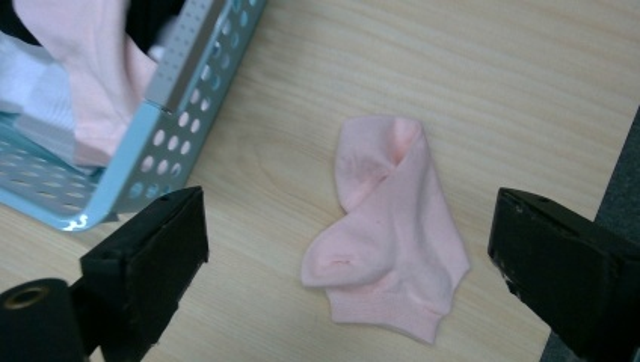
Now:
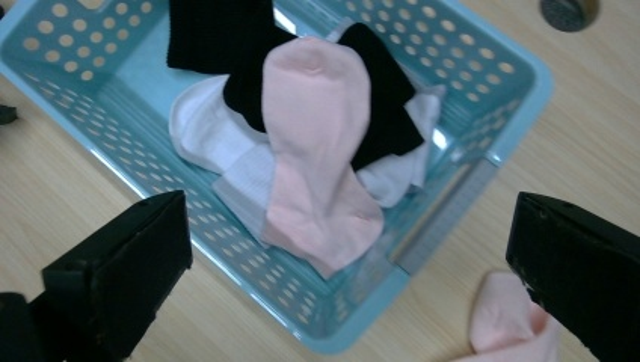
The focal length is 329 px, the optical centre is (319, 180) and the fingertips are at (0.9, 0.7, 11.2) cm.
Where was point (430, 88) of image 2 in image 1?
out of view
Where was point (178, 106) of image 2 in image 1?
out of view
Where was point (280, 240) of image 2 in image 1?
[96, 158]
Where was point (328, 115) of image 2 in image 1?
out of view
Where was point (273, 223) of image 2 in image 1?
[84, 142]
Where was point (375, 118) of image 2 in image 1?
out of view
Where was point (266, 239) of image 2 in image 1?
[80, 161]
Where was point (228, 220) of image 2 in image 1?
[32, 153]
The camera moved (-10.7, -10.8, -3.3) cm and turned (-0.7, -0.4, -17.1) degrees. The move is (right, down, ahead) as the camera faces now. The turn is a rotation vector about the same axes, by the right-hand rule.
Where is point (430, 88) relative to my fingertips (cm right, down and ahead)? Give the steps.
Same point in image 1: out of view, so can't triangulate
Depth ≈ 25.7 cm
Right of the camera ≈ 8.8 cm
Down from the camera ≈ -7.3 cm
Offset = (right, down, depth) − fingertips = (8.8, -7.3, 25.7) − (0.9, 0.7, 11.2) = (7.9, -8.0, 14.5) cm
Would the fingertips close on that exact spot? no
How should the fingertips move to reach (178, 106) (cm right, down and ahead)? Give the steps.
Same point in image 1: out of view, so can't triangulate
Depth ≈ 27.2 cm
Right of the camera = (x − centre x) × depth / focal length = (178 − 319) × 27.2 / 329 = -11.7 cm
Down from the camera = (y − centre y) × depth / focal length = (106 − 180) × 27.2 / 329 = -6.1 cm
Offset = (right, down, depth) − fingertips = (-11.7, -6.1, 27.2) − (0.9, 0.7, 11.2) = (-12.6, -6.8, 16.0) cm
Would the fingertips close on that exact spot? no
